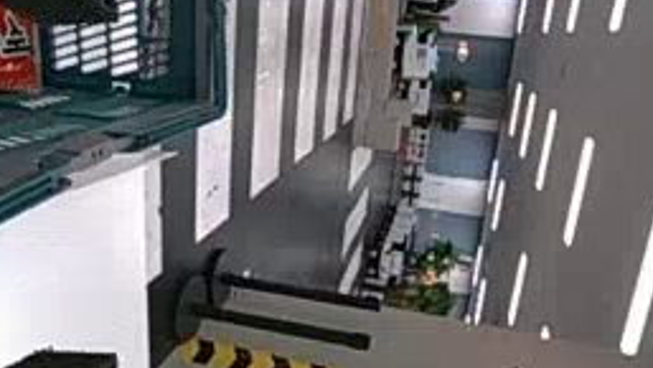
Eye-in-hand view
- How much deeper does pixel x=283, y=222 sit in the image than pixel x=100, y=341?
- 3.60 m
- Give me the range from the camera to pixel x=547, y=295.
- 6.78 m
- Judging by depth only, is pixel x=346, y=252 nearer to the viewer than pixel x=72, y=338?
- no
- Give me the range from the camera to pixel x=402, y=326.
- 3.05 m
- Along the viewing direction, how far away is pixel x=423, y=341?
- 2.91 m
